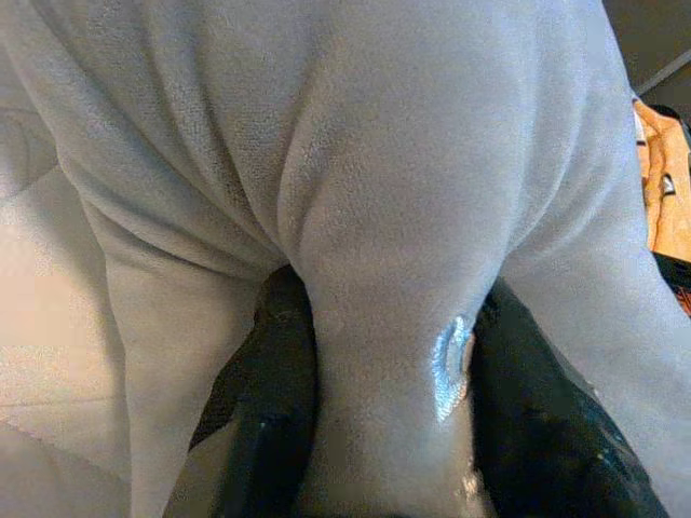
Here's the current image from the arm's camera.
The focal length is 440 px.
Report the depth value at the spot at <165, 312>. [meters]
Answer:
0.102
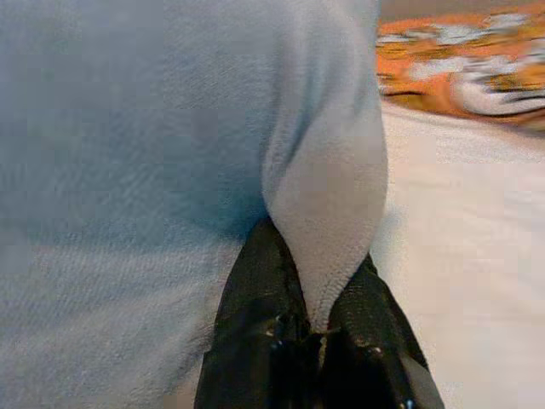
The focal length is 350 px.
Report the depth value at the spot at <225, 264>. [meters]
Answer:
0.088
